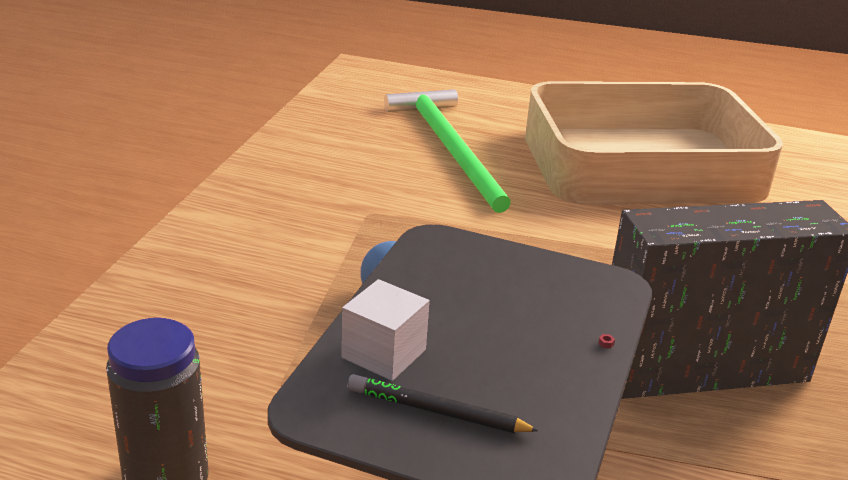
<question>Could you estimate how far the spot at (678, 321) is from the camera?</question>
<answer>87.6 cm.</answer>
<question>Depth estimate for the jar near (157, 401), please.</question>
<answer>70.7 cm.</answer>
<question>Can you tell if the hammer near (450, 139) is more than 200 cm away from the camera?</question>
<answer>No.</answer>
<question>Measure the pen near (438, 404) to the box near (732, 293), straight line.</question>
<answer>38.9 cm.</answer>
<question>Estimate the depth separation of the box near (732, 293) relative to the pen near (438, 404).</question>
<answer>27.5 cm.</answer>
<question>How far apart are the hammer near (450, 139) and the jar near (157, 401) in real space, point to point?</question>
<answer>71.4 cm.</answer>
<question>Need the closer of the spot at (242, 258) and the spot at (430, 122) to the camera.</question>
<answer>The spot at (242, 258).</answer>
<question>I'm wondering how far the spot at (715, 322) is from the spot at (600, 246).</question>
<answer>28.3 cm.</answer>
